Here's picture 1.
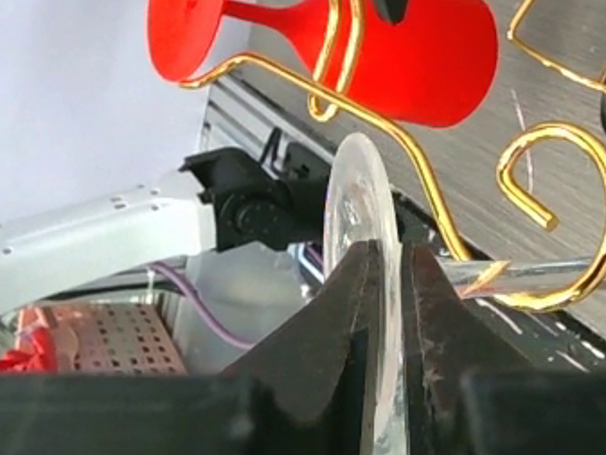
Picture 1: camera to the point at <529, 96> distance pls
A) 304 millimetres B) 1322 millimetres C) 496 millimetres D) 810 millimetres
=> C
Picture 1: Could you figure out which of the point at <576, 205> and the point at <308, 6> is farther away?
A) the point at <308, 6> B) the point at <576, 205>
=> B
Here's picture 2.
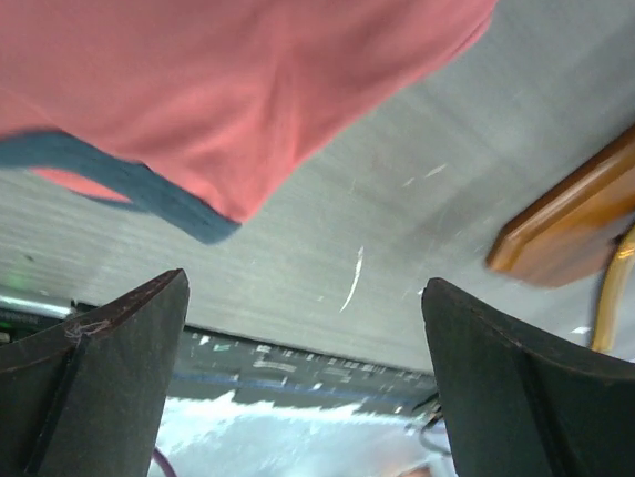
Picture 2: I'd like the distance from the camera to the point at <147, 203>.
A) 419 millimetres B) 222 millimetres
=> B
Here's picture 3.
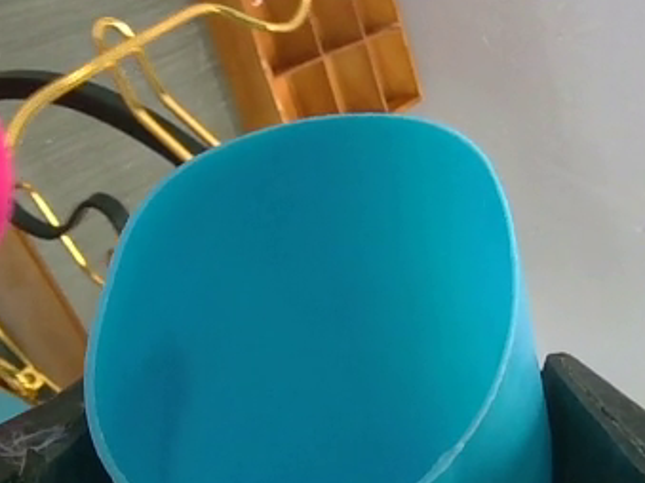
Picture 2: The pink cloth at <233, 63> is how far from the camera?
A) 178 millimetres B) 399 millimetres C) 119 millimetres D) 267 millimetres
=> A
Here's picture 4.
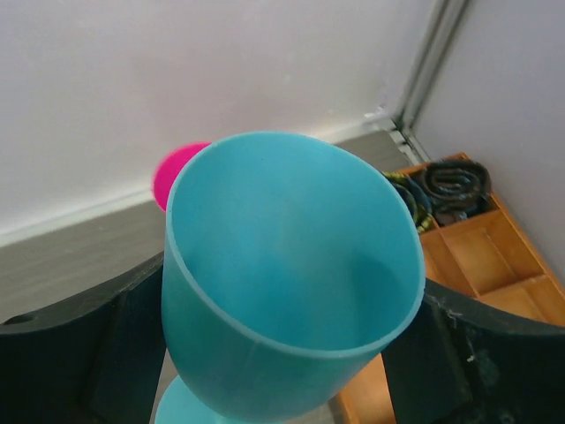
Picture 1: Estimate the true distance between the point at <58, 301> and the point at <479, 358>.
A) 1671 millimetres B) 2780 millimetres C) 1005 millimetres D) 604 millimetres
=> C
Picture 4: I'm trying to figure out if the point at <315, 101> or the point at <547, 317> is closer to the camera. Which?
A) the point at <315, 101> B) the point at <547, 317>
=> B
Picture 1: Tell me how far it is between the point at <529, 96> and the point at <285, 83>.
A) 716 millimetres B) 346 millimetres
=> B
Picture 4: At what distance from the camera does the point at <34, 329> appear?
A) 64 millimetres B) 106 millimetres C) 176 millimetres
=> A
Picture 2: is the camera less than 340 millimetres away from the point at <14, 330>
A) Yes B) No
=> A
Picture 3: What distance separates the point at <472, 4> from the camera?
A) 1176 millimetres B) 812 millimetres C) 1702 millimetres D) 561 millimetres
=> B
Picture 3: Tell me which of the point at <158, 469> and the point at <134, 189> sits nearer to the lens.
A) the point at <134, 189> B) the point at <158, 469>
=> B
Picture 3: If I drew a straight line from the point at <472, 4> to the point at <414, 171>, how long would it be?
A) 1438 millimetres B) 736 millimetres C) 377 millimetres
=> B
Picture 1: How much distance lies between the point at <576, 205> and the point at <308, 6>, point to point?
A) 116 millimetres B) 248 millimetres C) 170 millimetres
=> B
